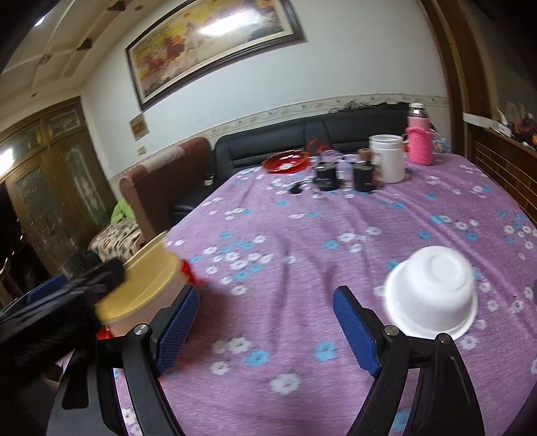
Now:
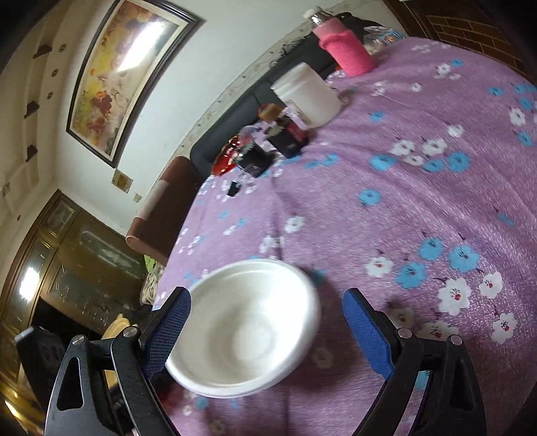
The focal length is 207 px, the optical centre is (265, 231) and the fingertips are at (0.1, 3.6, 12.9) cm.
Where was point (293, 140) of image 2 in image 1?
[370, 181]
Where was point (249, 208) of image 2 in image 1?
[319, 207]
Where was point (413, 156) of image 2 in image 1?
[451, 225]
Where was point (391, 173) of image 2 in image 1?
[442, 227]
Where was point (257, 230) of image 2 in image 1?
[333, 225]
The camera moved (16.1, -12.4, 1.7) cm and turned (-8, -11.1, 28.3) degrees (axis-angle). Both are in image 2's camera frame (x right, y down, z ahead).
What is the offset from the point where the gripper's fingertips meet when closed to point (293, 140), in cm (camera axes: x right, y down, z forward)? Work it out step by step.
In image 1: (370, 181)
Lens distortion: too large to triangulate
Depth by eye ≈ 31.3 cm
Right of the camera ≈ 4.5 cm
Down from the camera ≈ -15.0 cm
Offset = (right, down, depth) - fingertips = (4.5, -15.0, 31.3) - (0.1, 3.6, 12.9) = (4.4, -18.6, 18.4) cm
Between the fingers? no
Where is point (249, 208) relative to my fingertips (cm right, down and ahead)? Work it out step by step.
In image 1: (319, 207)
Lens distortion: small
Corrected for the turn = (319, 207) rotated by (8, 11.1, -28.3) degrees = (338, 140)
Shift in x = 338 - 249 = 89 px
Pixels from centre = 338 - 265 = 73 px
Depth = (focal length × move right - pixels from centre × move ahead) / shift = (207 × 16.1 - 73 × 1.7) / 89 = (3332.7 - 124.1) / 89 = 3208.6 / 89 = 36.1 cm
Right of the camera = (x - centre x) × depth / focal length = (249 - 265) × 36.1 / 207 = -2.8 cm
Down from the camera = (y - centre y) × depth / focal length = (208 - 231) × 36.1 / 207 = -4.0 cm
Offset = (right, down, depth) - fingertips = (-2.8, -4.0, 36.1) - (0.1, 3.6, 12.9) = (-2.9, -7.6, 23.2) cm
Between the fingers? no
